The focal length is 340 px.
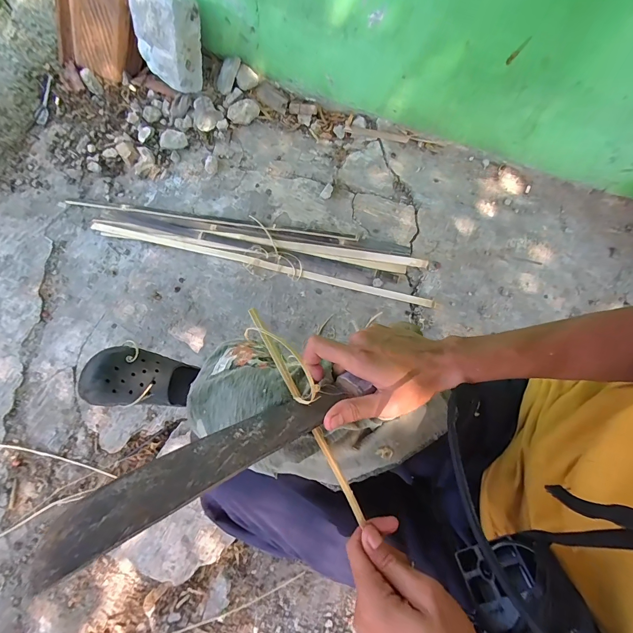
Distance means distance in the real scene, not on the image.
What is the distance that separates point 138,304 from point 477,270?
0.946 meters

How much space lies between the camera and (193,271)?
967 millimetres

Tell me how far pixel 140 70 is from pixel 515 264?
141.7cm

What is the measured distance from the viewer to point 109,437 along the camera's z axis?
2.656 ft

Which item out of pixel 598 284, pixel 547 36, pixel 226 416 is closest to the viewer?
pixel 226 416

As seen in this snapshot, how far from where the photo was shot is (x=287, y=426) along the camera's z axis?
0.302 meters

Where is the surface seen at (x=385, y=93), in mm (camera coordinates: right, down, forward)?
(215, -692, 1051)

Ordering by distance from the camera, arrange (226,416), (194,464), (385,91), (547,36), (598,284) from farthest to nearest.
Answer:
(385,91), (598,284), (547,36), (226,416), (194,464)

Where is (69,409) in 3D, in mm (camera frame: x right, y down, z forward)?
(-614, 230, 841)

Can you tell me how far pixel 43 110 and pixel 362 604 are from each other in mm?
1626

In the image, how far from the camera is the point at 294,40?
1030mm

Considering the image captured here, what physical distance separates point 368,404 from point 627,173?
111.4 centimetres

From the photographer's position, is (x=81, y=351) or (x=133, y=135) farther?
(x=133, y=135)

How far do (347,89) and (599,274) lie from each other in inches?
36.81

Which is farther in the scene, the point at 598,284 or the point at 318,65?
the point at 318,65

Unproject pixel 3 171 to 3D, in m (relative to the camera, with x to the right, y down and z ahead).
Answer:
(-1.005, -0.466, 1.089)

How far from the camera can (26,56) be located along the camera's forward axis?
116.0cm

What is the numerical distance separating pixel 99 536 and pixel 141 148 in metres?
1.191

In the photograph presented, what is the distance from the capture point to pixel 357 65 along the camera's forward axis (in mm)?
1001

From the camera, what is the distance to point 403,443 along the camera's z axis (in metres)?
0.374

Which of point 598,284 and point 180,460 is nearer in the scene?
point 180,460

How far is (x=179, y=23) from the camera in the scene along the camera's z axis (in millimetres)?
980

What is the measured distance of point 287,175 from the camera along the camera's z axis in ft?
3.542
